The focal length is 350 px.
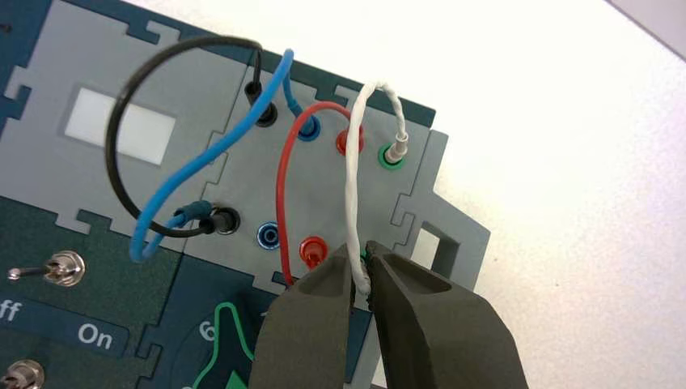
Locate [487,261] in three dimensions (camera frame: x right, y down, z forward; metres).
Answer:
(0.117, 0.051, 0.267)

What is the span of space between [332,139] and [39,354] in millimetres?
174

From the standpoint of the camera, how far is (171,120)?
0.558 feet

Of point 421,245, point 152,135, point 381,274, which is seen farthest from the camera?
point 421,245

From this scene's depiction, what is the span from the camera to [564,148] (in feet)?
0.907

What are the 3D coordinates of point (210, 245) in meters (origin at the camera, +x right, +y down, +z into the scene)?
(-0.062, 0.024, 0.169)

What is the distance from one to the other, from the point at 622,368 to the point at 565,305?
0.067 metres

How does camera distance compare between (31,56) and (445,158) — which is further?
(445,158)

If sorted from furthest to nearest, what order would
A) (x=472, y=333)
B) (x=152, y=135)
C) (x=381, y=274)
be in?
(x=152, y=135)
(x=381, y=274)
(x=472, y=333)

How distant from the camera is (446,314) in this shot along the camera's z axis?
0.077 m

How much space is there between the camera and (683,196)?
281mm

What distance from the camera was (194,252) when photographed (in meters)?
0.168

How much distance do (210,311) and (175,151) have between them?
0.264 feet

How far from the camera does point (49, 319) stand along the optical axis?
0.163m

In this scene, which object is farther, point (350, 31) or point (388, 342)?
point (350, 31)

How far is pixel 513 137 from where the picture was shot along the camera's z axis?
274mm

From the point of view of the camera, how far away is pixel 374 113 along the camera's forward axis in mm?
176

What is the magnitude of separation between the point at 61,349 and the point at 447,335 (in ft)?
0.608

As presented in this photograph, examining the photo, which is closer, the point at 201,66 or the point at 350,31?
the point at 201,66

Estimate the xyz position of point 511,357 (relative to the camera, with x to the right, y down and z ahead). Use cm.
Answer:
(3.6, 3.3, 7.0)

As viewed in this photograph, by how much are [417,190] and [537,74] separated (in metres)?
0.183

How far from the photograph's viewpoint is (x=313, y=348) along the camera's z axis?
0.070 meters

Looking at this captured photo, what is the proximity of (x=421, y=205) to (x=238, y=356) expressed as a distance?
111 mm
